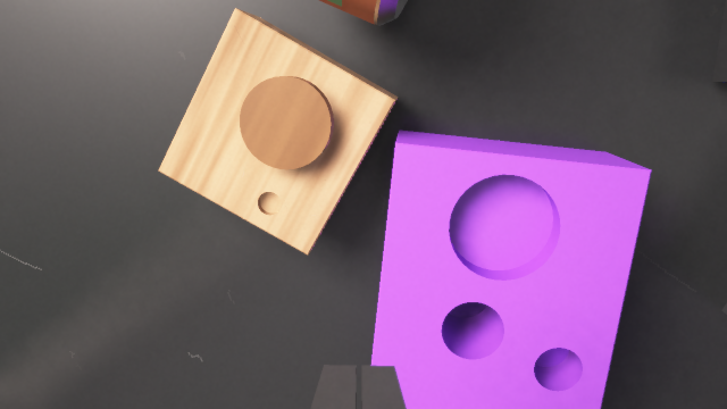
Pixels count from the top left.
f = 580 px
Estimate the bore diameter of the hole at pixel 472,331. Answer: Around 0.8 inches
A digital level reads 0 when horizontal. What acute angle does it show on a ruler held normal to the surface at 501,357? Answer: Around 90 deg
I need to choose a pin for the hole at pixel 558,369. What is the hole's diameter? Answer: Around 0.6 inches
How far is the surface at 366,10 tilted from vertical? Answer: Around 15 deg
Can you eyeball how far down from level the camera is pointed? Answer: Around 76 deg
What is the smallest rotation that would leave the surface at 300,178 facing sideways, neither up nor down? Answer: Around 90 deg
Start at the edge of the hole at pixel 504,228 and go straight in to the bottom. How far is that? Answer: Around 0.4 inches
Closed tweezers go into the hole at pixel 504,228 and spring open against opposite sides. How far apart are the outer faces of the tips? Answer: Around 1.4 inches
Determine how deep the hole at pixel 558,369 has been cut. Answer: Around 0.7 inches
